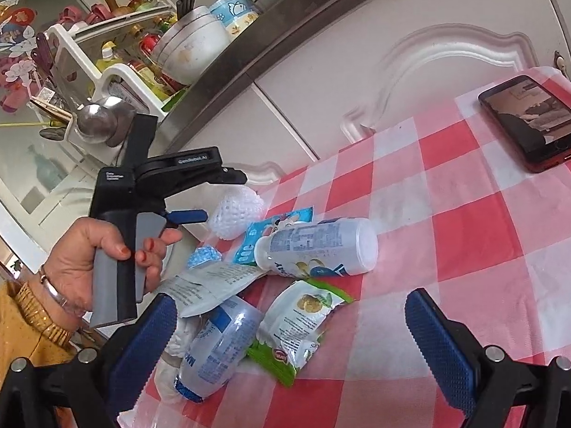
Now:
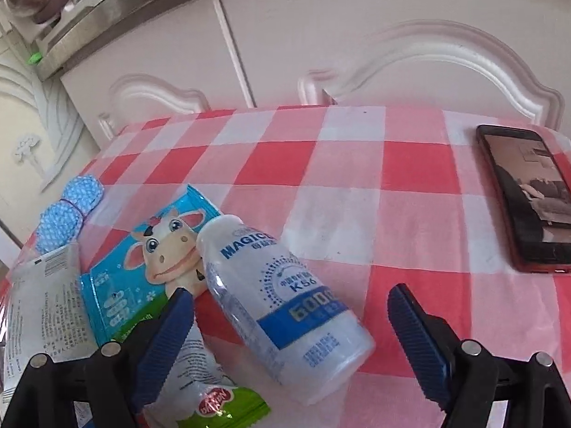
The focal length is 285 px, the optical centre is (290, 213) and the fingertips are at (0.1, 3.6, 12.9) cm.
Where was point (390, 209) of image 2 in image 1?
[435, 179]
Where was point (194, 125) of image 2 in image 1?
[280, 188]
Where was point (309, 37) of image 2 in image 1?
[334, 90]
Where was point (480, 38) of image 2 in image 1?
[444, 30]
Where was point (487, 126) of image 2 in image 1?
[486, 91]
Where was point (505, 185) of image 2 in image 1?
[508, 124]
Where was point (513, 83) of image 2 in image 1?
[484, 48]
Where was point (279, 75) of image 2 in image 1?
[326, 127]
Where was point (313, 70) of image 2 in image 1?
[347, 113]
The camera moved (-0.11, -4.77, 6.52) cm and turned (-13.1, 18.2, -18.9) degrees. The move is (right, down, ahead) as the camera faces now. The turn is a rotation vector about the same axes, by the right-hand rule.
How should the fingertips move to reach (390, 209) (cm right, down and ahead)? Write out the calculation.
Match in image 1: (435, 179)
Lens distortion: significant, but it mostly cancels in the depth
Corrected for the turn = (435, 179) rotated by (13.1, -18.2, 18.9) degrees = (351, 150)
Shift in y = 150 − 209 = -59 px
Pixels from centre = 150 − 213 = -63 px
Depth = (focal length × move down − pixels from centre × move ahead) / shift = (285 × (-4.77) − (-63) × 6.52) / (-59) = (-1359.45 − (-410.76)) / (-59) = -948.69 / (-59) = 16.1 cm
Right of the camera ≈ 5.9 cm
Down from the camera ≈ -0.2 cm
From the fingertips = (right, down, depth) − fingertips = (5.9, -0.2, 16.1) − (0.1, 3.6, 12.9) = (5.8, -3.8, 3.2) cm
Would closing now pinch that exact spot? no
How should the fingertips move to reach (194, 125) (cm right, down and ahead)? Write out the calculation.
Match in image 1: (280, 188)
Lens distortion: too large to triangulate
Estimated depth ≈ 31.9 cm
Right of the camera ≈ -11.5 cm
Down from the camera ≈ -10.7 cm
From the fingertips = (right, down, depth) − fingertips = (-11.5, -10.7, 31.9) − (0.1, 3.6, 12.9) = (-11.6, -14.3, 19.0) cm
Would closing now pinch that exact spot? no
